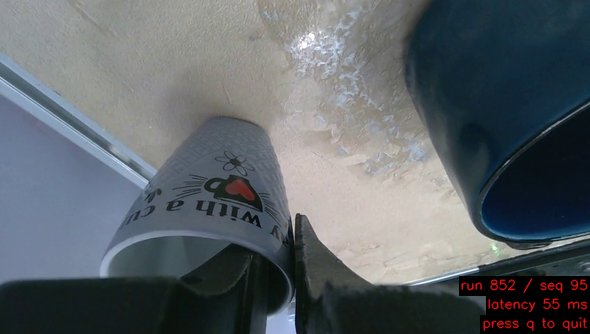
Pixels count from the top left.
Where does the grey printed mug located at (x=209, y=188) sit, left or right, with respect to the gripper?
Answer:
Left.
